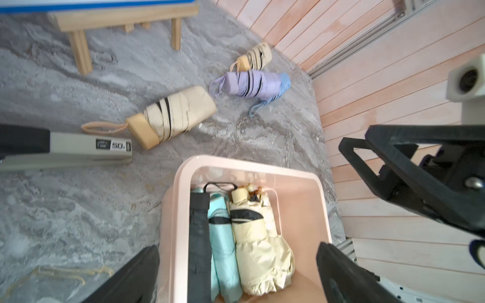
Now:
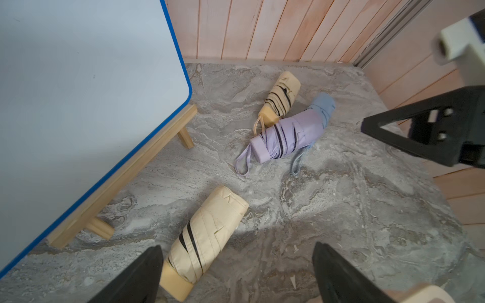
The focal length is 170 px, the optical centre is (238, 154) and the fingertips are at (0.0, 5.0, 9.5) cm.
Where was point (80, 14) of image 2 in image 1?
out of view
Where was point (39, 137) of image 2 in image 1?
out of view
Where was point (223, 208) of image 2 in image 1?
[197, 99]
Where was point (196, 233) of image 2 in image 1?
[172, 104]
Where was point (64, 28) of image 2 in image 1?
out of view
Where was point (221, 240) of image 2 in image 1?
[190, 120]
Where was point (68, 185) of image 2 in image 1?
out of view
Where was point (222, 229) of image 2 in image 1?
[193, 112]
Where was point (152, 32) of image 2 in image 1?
out of view
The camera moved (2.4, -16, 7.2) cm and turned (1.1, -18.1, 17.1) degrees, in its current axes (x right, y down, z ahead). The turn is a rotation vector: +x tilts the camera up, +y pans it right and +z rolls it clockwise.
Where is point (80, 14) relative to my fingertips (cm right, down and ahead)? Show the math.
Same point in image 1: out of view, so can't triangulate
Depth by eye ≈ 13.4 cm
Right of the camera ≈ -12.4 cm
Down from the camera ≈ -10.4 cm
From the fingertips = (right, down, depth) - fingertips = (-12.4, -10.4, 13.4) - (0.0, 5.0, 9.5) = (-12.4, -15.4, 3.9) cm
If I closed now, would that point be between the fingertips? no
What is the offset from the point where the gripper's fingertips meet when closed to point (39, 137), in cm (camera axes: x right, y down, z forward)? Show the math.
Same point in image 1: out of view, so can't triangulate
Depth by eye ≈ 13.9 cm
Right of the camera = (x - centre x) × depth / focal length = (39 - 238) × 13.9 / 170 = -16.3 cm
Down from the camera = (y - centre y) × depth / focal length = (137 - 154) × 13.9 / 170 = -1.4 cm
From the fingertips = (right, down, depth) - fingertips = (-16.3, -1.4, 13.9) - (0.0, 5.0, 9.5) = (-16.3, -6.4, 4.4) cm
If I closed now, would that point be between the fingertips? no
